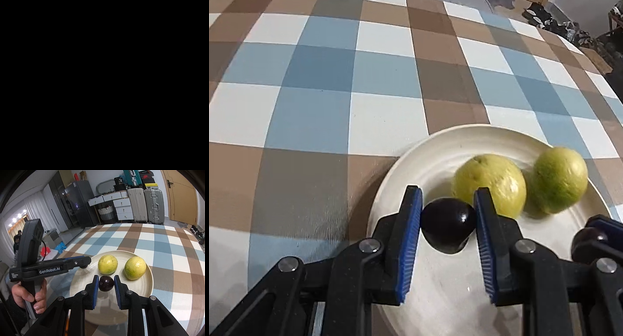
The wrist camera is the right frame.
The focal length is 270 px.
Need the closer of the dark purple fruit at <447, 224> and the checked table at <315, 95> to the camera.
the dark purple fruit
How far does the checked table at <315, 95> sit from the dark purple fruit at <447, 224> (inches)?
6.5 in
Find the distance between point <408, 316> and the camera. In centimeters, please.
13.3 cm
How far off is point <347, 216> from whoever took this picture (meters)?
0.170 m
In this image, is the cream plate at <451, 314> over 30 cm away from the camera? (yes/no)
no
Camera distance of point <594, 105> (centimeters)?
33.5 cm
